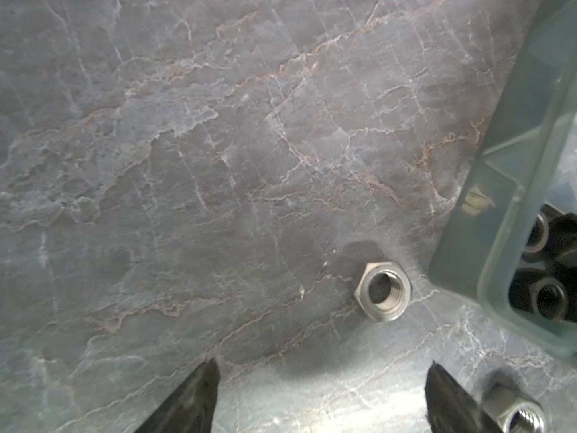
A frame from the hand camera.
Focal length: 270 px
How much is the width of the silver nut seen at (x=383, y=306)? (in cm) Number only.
2.3
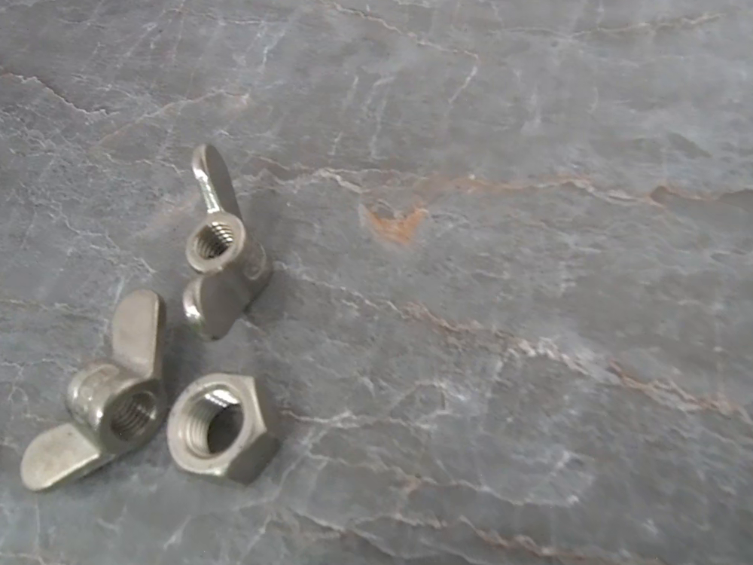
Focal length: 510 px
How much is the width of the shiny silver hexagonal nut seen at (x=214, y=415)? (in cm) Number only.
2.7
